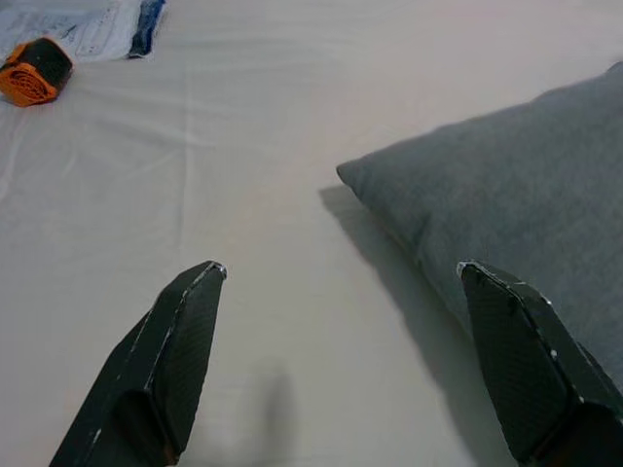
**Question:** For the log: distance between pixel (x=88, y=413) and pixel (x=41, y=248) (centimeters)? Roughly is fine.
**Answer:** Approximately 43 cm.

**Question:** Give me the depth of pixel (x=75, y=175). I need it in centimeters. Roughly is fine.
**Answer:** About 48 cm from the camera.

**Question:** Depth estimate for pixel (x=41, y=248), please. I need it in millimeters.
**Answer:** Maybe 408 mm.

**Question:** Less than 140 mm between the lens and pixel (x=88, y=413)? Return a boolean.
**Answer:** True

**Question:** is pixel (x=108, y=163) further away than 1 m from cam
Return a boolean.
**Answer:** False

